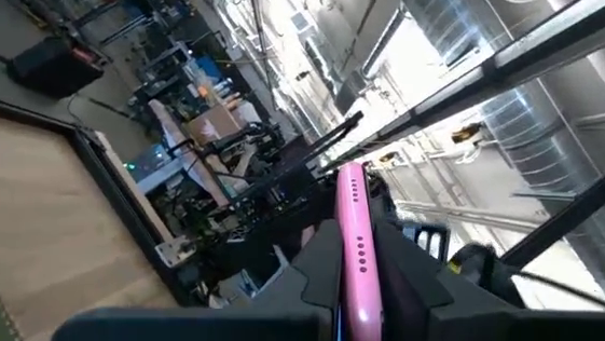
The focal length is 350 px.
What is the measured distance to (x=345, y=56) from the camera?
460.2 centimetres

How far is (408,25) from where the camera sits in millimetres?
3191

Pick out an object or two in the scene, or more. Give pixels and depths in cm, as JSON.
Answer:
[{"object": "pink phone", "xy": [355, 249], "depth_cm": 8.8}]

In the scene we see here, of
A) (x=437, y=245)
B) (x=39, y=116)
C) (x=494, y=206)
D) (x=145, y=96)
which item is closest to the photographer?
(x=437, y=245)

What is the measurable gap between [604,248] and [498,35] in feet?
5.526

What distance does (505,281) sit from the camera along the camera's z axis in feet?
0.969

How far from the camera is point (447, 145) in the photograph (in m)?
3.513

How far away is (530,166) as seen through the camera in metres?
2.548

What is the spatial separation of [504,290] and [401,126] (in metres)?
2.934

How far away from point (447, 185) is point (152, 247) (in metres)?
3.847

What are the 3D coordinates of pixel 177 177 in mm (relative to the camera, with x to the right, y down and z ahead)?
(-770, 45, 2202)

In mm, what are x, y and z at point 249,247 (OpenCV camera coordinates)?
(-99, 147, 668)

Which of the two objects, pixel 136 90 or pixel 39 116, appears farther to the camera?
pixel 136 90

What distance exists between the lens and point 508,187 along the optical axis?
3.125 m

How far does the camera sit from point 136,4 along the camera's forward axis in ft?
14.223

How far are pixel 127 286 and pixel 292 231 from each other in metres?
0.284

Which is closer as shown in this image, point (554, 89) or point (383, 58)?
point (554, 89)

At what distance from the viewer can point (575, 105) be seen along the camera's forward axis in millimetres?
2242
